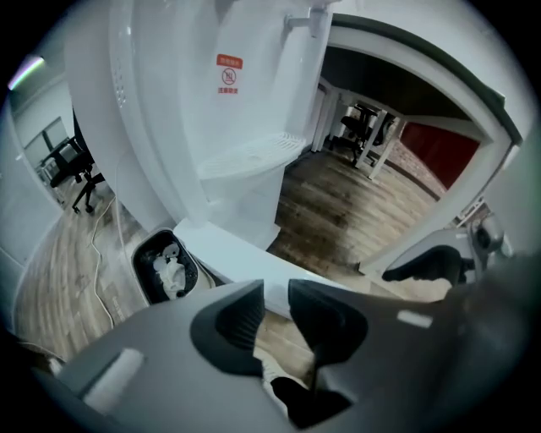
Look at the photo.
Could you work out the distance between the spot at pixel column 278, row 178 and the black bin @ column 164, row 265 (centimeters)? No need to be exact. Reply in plain English.
47 cm or so.

Could you work out the distance between the spot at pixel column 337, row 211 and the spot at pixel column 324, row 112 (centimeters)? No need to be exact. Reply in plain English.
119 cm or so.

Could you work out the distance between the spot at pixel column 161, row 159 and the spot at pixel column 300, row 235 (centimeters)? No need to be exact. Reply in plain English.
63 cm or so.

Could you work out the distance between the spot at pixel column 262, row 170 and the spot at pixel column 172, row 255 (centimeters)? No need to be exact. Reply in plain English.
43 cm or so.

